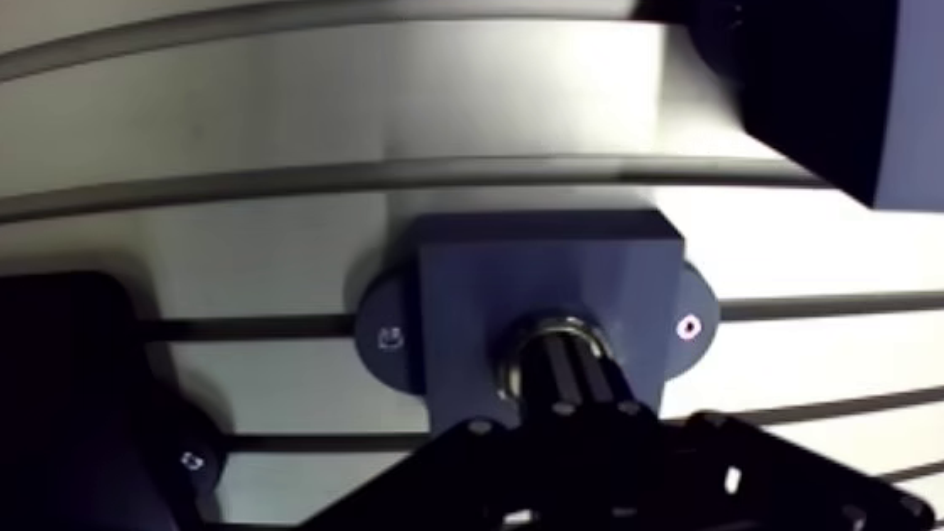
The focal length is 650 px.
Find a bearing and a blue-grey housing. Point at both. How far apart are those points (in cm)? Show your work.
Bearing: at (558, 329), depth ≈ 17.6 cm
Blue-grey housing: at (455, 290), depth ≈ 17.9 cm
Offset in the image plane ≈ 3.0 cm
Depth offset = 17.9 − 17.6 = 0.3 cm
Distance = √(offset in the image plane² + depth offset²) = √(3.0² + 0.3²) = 3.0 cm
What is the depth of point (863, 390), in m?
0.230
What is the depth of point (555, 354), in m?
0.165
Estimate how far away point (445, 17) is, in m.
0.171
